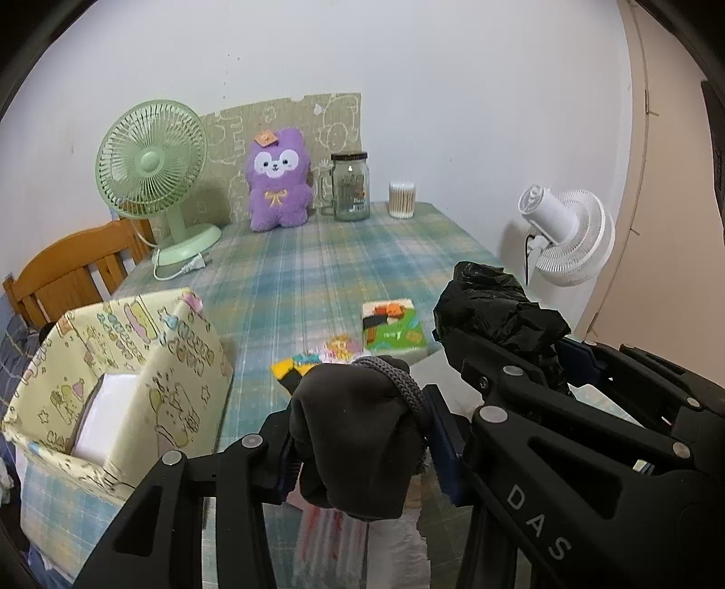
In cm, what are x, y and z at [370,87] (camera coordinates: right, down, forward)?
(1.2, -50.9, 46.2)

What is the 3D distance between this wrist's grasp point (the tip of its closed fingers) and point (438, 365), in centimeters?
10.4

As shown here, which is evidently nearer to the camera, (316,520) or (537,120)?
(316,520)

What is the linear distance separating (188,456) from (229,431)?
5.8 centimetres

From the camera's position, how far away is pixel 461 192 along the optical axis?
2.160 feet

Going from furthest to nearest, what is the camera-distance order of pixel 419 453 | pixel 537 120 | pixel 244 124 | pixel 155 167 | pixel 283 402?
pixel 537 120
pixel 244 124
pixel 155 167
pixel 283 402
pixel 419 453

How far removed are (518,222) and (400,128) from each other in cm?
47.0

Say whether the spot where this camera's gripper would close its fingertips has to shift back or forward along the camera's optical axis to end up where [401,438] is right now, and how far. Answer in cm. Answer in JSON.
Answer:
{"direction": "back", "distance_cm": 4.7}

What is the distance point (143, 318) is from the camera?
7.09 inches

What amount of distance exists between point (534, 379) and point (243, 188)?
665 mm

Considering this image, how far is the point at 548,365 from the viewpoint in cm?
9.4

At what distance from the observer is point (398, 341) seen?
0.775 ft

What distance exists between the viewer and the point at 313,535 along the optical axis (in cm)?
13.1

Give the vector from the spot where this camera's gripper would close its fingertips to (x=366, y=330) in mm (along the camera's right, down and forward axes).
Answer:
(1, -23, 119)

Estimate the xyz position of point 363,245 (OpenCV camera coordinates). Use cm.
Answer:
(-0.4, -11.7, 44.7)

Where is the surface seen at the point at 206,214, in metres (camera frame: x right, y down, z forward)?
(-0.385, -0.250, 0.565)

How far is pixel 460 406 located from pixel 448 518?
0.080 meters

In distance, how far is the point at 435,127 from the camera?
0.543 metres

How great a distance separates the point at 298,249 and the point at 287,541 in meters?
0.408

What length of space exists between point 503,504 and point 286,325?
0.277 m

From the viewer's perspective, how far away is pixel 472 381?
97 mm

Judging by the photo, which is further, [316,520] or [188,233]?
[188,233]

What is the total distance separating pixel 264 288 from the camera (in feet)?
1.160

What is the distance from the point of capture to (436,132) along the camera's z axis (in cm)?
55.1

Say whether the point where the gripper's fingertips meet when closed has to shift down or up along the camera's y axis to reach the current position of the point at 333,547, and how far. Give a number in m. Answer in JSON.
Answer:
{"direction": "down", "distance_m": 0.107}

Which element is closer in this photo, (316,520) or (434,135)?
(316,520)

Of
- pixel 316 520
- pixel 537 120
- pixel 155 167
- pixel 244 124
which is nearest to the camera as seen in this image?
pixel 316 520
